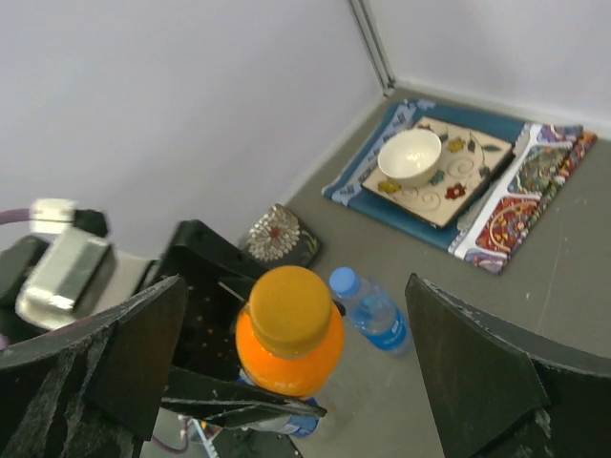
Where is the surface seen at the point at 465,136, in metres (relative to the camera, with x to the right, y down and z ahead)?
(0.311, -0.185, 0.723)

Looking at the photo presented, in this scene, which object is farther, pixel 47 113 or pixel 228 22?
pixel 228 22

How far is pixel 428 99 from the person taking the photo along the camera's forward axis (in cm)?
85.5

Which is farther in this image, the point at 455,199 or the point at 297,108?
the point at 297,108

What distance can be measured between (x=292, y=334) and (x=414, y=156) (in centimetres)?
61.5

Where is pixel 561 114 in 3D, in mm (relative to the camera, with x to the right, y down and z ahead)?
(463, -213, 667)

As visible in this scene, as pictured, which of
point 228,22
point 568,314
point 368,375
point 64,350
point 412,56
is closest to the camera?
point 64,350

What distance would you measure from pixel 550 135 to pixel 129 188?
781 millimetres

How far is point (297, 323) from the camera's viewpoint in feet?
0.56

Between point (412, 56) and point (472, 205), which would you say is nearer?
point (472, 205)

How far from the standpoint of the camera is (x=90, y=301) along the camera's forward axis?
19.7 cm

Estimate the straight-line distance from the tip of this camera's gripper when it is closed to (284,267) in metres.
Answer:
0.04

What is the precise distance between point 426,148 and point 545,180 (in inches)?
8.05

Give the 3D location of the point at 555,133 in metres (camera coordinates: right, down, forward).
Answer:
(0.436, -0.173, 0.646)

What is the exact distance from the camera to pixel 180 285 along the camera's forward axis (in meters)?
0.14

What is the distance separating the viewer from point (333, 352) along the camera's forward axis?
0.666ft

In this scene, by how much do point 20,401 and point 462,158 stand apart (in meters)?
0.75

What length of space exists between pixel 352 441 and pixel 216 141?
610mm

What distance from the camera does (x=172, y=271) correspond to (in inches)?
9.42

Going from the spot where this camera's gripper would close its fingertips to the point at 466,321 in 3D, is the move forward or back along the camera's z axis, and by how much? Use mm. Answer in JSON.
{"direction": "back", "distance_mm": 52}

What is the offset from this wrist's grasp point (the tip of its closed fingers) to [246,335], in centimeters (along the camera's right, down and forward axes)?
(-2.9, 3.7, 5.7)

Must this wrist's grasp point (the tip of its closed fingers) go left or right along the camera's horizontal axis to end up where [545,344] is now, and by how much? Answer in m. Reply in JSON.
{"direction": "right", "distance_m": 0.058}

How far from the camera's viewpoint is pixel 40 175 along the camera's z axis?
63.1 cm

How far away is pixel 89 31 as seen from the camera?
1.906ft

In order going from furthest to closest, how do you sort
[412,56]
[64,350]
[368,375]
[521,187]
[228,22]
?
[412,56]
[228,22]
[521,187]
[368,375]
[64,350]

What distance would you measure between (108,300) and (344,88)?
830 millimetres

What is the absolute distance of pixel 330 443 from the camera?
0.56 metres
